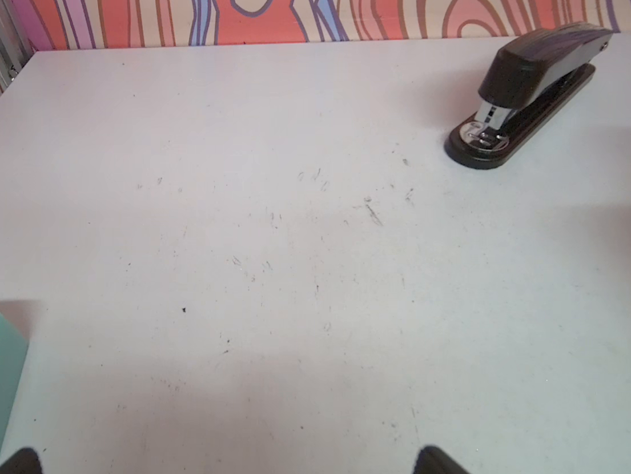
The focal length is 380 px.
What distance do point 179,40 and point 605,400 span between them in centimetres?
42.4

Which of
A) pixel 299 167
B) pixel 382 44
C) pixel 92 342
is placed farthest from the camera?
pixel 382 44

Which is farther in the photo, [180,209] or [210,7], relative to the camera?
[210,7]

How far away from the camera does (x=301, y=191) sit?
0.821ft

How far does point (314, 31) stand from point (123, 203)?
10.93 inches

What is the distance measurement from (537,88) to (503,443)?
17.7cm

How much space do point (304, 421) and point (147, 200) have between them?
0.157 meters

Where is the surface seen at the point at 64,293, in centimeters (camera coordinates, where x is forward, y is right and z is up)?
(18.4, -13.7, -2.9)

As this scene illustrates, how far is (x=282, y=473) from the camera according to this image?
0.150 meters

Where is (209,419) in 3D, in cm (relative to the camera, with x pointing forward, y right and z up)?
(15.7, -4.6, -7.4)

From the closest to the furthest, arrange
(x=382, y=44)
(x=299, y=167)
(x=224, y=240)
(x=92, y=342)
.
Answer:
1. (x=92, y=342)
2. (x=224, y=240)
3. (x=299, y=167)
4. (x=382, y=44)

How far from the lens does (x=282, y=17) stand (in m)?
0.397

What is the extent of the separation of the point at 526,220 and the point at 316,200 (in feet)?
0.380

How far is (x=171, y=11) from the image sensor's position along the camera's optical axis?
14.87 inches

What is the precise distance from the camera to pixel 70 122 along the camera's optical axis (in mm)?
277

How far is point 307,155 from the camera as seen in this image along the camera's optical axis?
27.2 cm

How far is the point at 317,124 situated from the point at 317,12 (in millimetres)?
165

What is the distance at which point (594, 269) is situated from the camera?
0.232 meters

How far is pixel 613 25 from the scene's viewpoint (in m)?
0.444

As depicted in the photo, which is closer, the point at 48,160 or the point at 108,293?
the point at 108,293

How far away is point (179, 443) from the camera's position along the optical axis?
0.489ft

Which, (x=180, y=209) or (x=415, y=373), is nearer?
(x=415, y=373)

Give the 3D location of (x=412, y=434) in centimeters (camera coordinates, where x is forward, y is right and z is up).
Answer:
(16.7, 3.7, -7.6)
